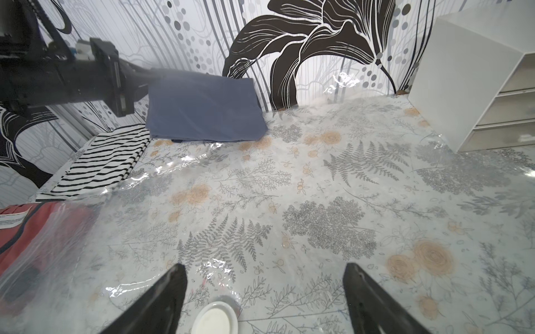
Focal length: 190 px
> Is the white valve disc further left than the gripper is?
Yes.
> how far till the fingertips are even with the white valve disc
Give it in m. A rough figure will do.
0.07 m.
> Identify whether the end effector should move up or down in the wrist image to point at the white valve disc.
Down.
